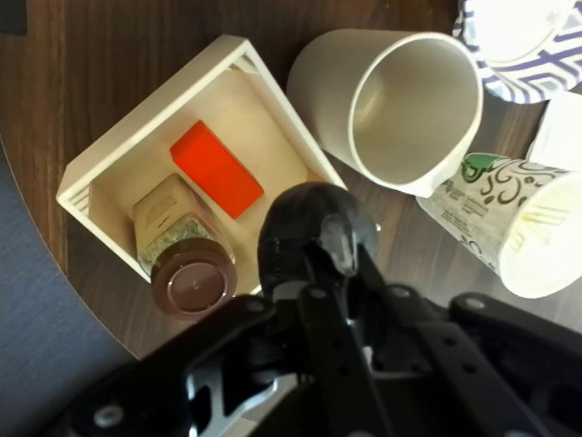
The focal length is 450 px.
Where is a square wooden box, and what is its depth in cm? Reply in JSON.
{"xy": [223, 92], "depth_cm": 29.4}
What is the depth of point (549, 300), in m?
0.496
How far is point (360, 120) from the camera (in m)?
0.319
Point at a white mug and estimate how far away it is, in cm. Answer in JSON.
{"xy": [386, 92], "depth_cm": 30.6}
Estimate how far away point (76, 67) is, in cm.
26.7
